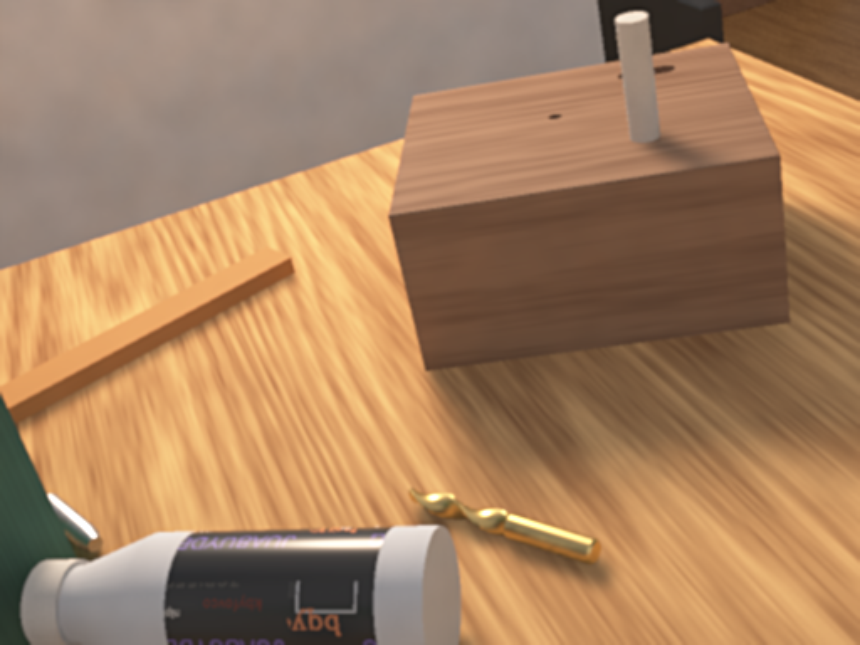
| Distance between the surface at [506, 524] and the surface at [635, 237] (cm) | 14.1 cm |
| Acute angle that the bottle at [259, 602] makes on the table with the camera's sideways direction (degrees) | 11 deg |
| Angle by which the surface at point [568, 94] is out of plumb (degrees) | 90 deg |
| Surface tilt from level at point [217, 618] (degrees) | 57 deg |
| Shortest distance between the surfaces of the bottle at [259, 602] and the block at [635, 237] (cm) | 14.3 cm |
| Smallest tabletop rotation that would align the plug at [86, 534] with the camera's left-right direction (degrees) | 48 deg |
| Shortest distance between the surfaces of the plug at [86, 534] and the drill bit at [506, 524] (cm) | 12.3 cm |
